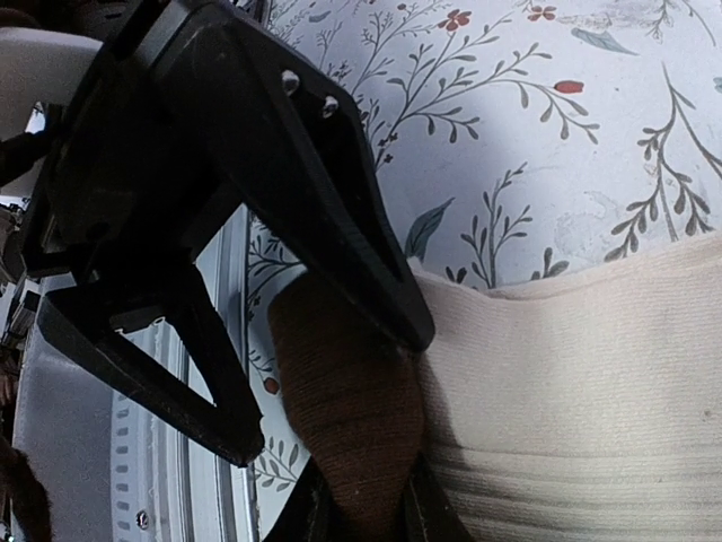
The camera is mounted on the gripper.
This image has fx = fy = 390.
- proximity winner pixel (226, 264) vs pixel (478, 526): pixel (478, 526)
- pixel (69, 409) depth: 24.0cm
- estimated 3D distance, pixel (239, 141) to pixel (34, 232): 8.4cm
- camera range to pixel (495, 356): 9.7cm
